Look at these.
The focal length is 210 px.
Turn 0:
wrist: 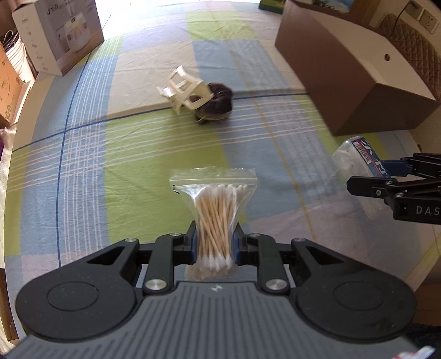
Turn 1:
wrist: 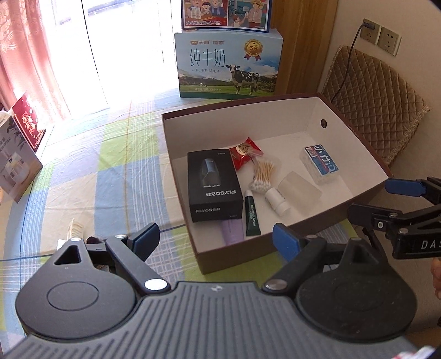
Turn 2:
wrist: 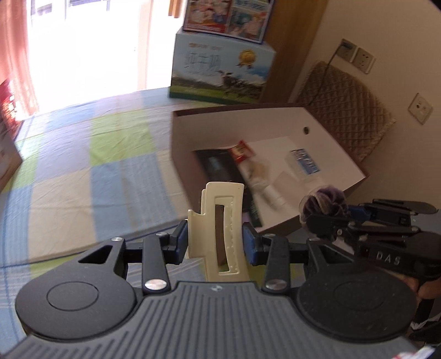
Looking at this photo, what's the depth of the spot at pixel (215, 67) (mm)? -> 510
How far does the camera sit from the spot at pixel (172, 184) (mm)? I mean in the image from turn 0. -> 158
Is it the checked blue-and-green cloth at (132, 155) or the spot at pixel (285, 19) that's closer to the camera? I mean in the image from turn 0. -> checked blue-and-green cloth at (132, 155)
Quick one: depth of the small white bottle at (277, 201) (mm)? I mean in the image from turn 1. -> 339
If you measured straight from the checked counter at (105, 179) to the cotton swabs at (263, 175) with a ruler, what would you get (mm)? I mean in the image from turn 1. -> 324
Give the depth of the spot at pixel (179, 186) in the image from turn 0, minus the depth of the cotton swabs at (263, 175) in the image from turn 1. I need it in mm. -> -211
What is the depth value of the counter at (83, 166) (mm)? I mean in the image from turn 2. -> 367
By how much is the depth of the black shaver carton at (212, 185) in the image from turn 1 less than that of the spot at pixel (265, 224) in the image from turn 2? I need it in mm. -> 54
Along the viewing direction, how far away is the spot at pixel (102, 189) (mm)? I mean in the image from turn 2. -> 347
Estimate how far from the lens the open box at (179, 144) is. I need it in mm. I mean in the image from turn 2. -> 336
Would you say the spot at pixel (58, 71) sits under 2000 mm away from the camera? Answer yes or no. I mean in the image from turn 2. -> Yes
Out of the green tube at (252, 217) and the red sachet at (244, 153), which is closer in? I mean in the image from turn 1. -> green tube
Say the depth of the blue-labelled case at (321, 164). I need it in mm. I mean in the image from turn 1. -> 380
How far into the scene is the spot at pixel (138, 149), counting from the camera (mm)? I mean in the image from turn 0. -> 240
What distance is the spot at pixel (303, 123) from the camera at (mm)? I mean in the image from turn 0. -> 280
